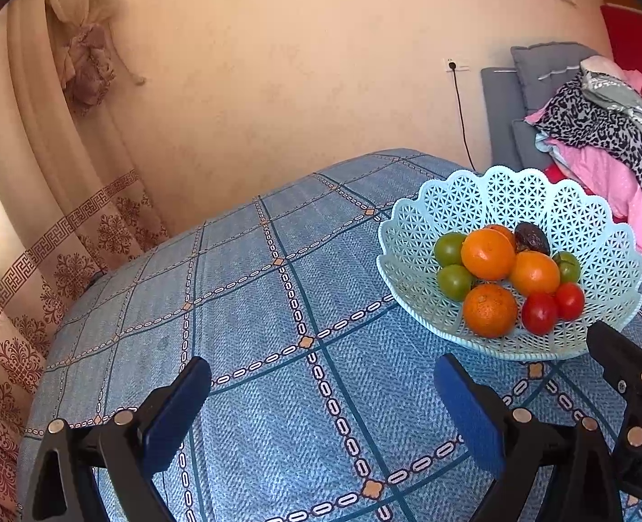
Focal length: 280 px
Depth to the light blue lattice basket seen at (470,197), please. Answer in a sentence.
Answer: The range from the camera to the light blue lattice basket seen at (470,197) is 24.9 centimetres.
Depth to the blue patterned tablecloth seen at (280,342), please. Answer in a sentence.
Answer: The range from the camera to the blue patterned tablecloth seen at (280,342) is 23.0 centimetres.
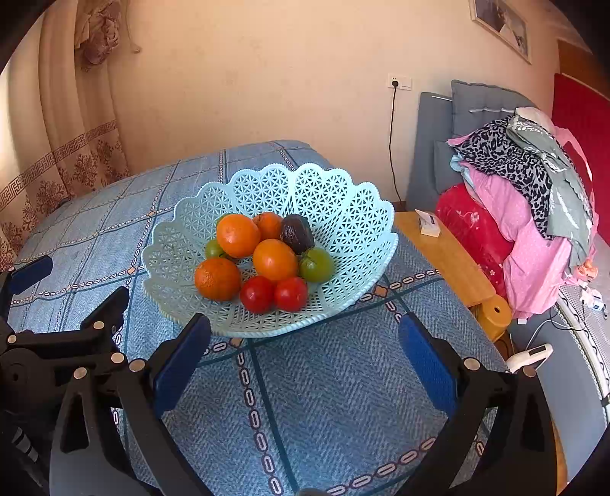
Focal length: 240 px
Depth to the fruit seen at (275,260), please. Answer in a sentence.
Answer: The range from the camera to the fruit seen at (275,260) is 18.2 centimetres.
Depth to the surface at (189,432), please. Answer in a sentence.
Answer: The range from the camera to the surface at (189,432) is 10.9 centimetres.
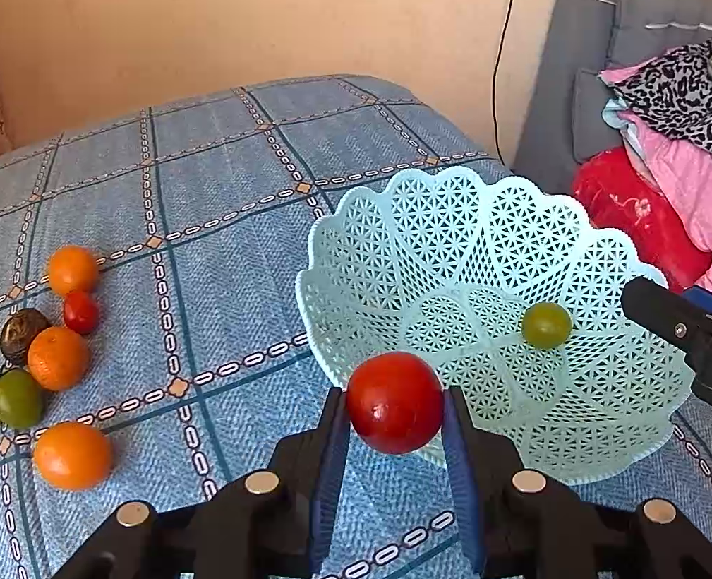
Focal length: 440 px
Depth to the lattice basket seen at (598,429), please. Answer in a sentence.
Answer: The range from the camera to the lattice basket seen at (598,429) is 18.8 centimetres.
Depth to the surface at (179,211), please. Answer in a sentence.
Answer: The range from the camera to the surface at (179,211) is 32.9 centimetres.
